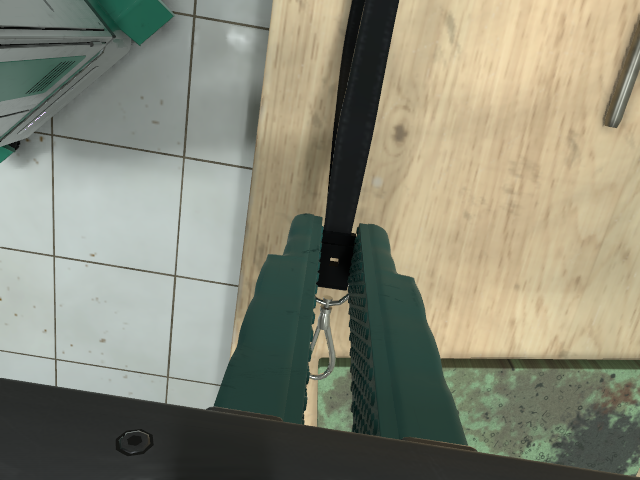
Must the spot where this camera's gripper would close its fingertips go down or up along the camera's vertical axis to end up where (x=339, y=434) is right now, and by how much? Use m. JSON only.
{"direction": "down", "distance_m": 0.025}

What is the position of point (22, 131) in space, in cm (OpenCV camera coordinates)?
(-58.2, -21.2, 103.6)

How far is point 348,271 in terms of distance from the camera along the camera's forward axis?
0.205 m

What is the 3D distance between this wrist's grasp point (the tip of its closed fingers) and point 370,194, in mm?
110

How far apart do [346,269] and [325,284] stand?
1.0 centimetres

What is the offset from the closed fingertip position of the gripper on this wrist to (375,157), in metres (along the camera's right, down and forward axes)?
(0.026, -0.050, 0.096)

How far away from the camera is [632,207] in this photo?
309mm

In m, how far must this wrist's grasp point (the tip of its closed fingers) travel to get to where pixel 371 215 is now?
0.112

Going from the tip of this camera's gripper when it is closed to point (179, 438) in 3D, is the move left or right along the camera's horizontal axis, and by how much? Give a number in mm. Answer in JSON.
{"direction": "left", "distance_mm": 25}

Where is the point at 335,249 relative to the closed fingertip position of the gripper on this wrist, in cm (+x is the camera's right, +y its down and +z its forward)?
(0.0, 0.1, -0.6)

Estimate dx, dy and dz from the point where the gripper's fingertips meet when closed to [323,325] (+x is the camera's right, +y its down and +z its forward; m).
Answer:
(-0.005, 0.031, 0.005)

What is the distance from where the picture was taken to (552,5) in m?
0.273

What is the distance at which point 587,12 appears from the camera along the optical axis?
0.274 metres

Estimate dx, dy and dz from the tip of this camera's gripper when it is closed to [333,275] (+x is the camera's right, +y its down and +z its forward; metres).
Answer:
(-0.001, 0.011, -0.002)

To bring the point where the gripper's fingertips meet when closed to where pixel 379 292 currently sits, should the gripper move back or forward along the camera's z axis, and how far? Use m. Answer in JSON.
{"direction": "back", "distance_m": 0.061}

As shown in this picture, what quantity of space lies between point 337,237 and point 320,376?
0.062m

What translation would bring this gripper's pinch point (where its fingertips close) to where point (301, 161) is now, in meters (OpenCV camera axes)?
(-0.017, -0.048, 0.098)

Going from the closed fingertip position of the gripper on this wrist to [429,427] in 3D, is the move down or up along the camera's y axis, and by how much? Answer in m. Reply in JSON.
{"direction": "down", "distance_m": 0.031}

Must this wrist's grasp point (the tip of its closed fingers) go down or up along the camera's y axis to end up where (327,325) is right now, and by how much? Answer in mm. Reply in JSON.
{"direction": "down", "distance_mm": 32}
